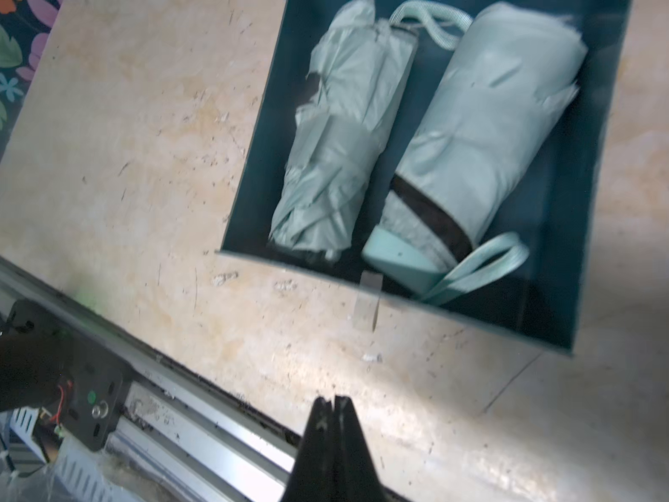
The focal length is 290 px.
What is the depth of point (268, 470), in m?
0.21
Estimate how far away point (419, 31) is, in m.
0.21
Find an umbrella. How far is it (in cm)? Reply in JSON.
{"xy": [364, 52], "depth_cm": 16.5}
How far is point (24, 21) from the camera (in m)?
0.43
